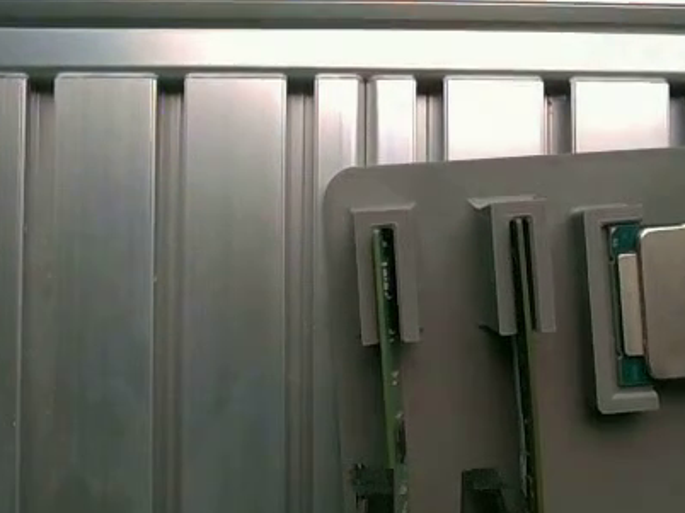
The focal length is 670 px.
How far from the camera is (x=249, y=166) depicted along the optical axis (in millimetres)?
210

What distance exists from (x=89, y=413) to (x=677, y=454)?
17.8 cm

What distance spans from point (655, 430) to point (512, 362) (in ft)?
0.16

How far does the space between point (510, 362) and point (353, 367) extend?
1.84 inches

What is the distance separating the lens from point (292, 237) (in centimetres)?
21.0

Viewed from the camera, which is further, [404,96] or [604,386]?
[404,96]

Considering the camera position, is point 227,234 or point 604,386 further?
point 227,234

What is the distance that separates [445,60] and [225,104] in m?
0.07

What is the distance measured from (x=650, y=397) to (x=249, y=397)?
0.386ft

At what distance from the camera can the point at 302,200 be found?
0.690 ft

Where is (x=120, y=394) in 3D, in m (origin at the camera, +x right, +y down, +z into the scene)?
(-0.068, 0.042, 0.212)

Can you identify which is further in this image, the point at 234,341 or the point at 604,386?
the point at 234,341

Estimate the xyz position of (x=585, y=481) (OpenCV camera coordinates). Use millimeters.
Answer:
(72, 66, 195)

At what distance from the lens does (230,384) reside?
21.0 cm

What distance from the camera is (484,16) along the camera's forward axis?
0.21m

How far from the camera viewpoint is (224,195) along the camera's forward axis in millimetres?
211

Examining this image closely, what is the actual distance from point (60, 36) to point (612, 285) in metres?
0.18

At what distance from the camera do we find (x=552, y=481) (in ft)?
0.64

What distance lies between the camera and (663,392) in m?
0.19

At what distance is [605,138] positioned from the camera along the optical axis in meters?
0.20

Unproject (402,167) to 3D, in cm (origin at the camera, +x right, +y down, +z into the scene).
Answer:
(1.8, -2.7, 20.0)
